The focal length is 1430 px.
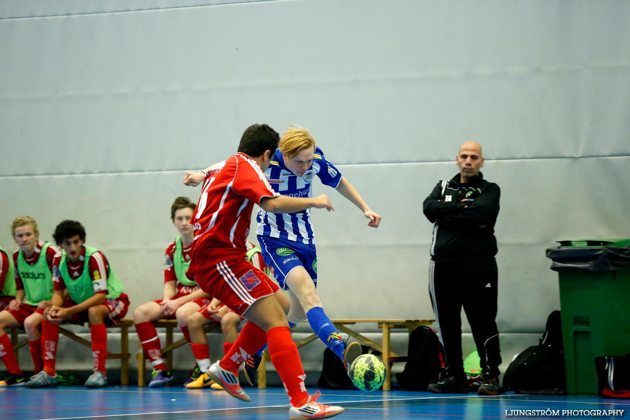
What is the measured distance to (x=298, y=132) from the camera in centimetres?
945

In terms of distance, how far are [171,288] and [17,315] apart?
1648 mm

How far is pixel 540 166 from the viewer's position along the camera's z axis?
45.1ft

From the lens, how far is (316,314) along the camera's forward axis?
8719 millimetres

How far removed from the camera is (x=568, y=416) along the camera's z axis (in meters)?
8.06

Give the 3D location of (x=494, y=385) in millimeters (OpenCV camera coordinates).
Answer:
(1433, 1399, 11383)

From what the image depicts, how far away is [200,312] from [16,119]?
424 cm

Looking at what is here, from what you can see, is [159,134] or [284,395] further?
[159,134]

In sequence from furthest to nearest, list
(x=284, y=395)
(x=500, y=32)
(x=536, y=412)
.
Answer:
(x=500, y=32), (x=284, y=395), (x=536, y=412)

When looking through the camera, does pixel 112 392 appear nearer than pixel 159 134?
Yes

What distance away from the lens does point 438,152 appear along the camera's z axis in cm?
1427

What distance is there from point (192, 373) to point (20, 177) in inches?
138

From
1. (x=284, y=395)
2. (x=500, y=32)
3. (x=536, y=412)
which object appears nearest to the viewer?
(x=536, y=412)

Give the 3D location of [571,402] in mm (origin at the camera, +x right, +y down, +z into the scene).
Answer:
(1764, 1327, 9812)

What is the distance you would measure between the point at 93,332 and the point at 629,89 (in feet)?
18.6

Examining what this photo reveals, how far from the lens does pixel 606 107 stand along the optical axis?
13.5m

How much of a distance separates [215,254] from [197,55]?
7.99m

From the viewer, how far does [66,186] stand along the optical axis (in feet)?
52.5

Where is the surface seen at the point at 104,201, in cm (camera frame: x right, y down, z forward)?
(-233, -9, 1580)

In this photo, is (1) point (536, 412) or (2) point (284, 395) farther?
(2) point (284, 395)

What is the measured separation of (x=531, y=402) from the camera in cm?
988

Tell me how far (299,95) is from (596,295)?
4838 mm

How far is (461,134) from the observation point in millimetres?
14148
